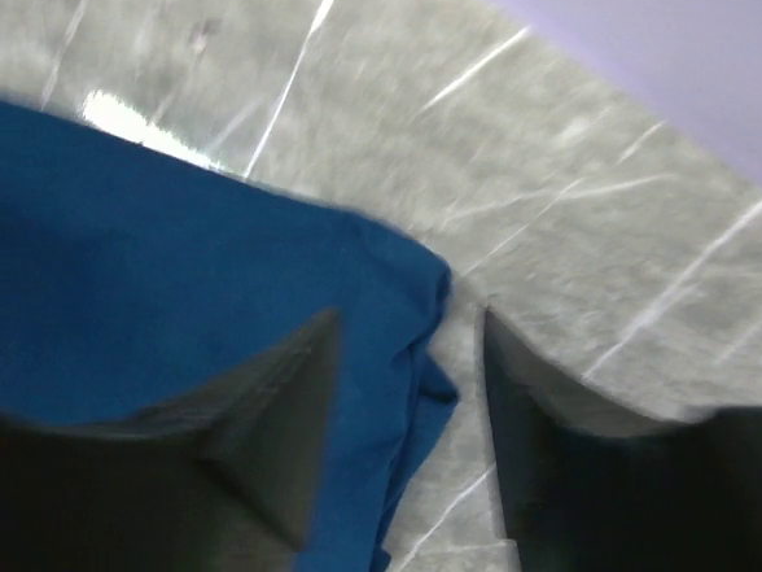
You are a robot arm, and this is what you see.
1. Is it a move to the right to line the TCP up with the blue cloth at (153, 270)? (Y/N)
N
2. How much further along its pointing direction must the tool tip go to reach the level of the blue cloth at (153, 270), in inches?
2.2 inches
